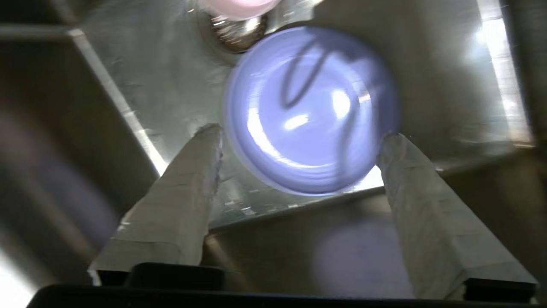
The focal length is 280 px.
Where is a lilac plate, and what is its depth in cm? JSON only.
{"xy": [285, 125], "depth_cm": 34.9}
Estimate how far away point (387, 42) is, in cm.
29.8
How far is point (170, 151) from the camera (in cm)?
43.0
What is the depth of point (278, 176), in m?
0.37
